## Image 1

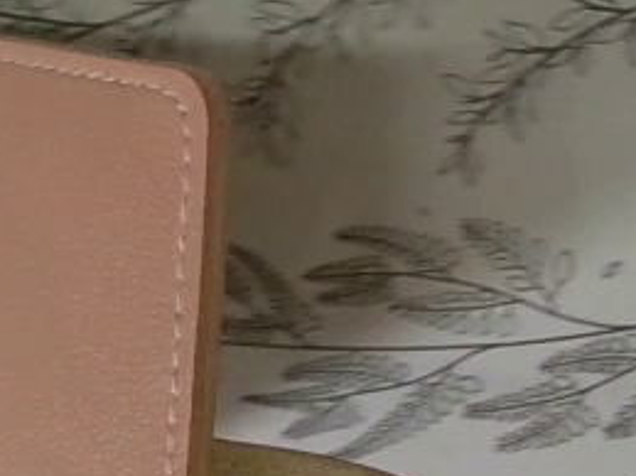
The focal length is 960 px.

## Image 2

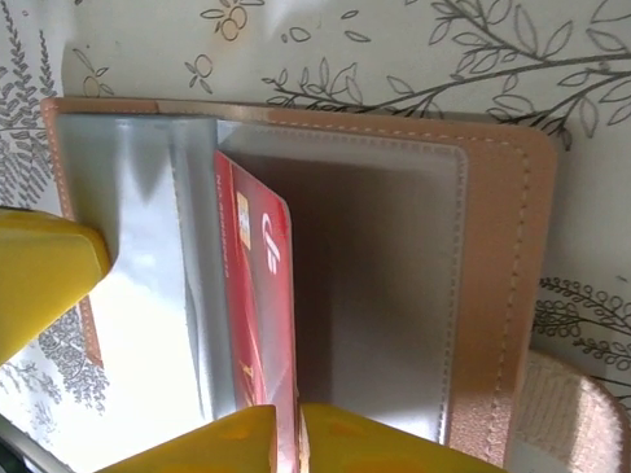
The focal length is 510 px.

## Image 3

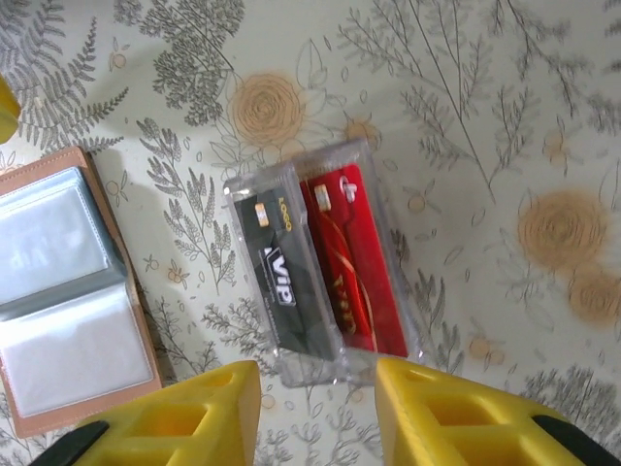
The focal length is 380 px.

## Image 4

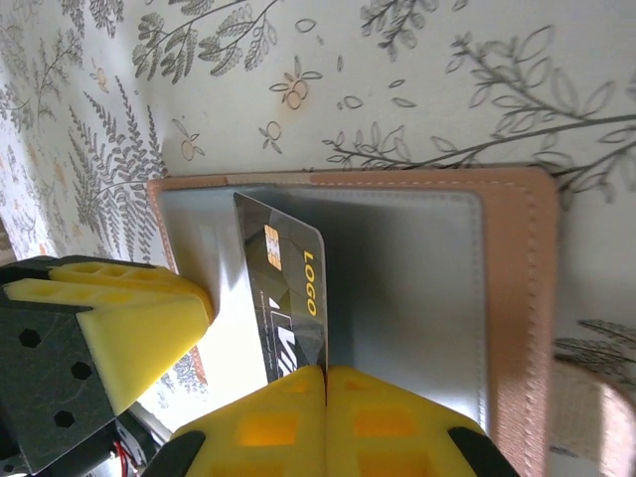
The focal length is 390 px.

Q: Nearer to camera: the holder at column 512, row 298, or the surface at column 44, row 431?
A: The holder at column 512, row 298
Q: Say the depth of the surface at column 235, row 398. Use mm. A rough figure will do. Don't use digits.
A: One hundred ninety millimetres
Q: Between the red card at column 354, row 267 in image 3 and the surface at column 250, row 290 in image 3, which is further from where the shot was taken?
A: The surface at column 250, row 290 in image 3
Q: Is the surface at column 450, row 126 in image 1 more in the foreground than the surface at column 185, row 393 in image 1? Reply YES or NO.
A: NO
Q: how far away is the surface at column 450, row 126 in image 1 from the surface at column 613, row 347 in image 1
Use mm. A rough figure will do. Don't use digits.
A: Thirty-eight millimetres
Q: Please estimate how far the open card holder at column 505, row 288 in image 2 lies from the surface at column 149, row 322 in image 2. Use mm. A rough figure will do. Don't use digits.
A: One hundred seventeen millimetres
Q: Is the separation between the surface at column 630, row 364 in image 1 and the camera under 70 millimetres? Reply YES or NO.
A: NO
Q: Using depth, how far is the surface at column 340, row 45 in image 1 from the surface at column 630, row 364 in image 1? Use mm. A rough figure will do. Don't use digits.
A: Sixty millimetres
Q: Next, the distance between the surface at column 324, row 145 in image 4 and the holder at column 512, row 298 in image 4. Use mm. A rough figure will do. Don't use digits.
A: Sixty millimetres
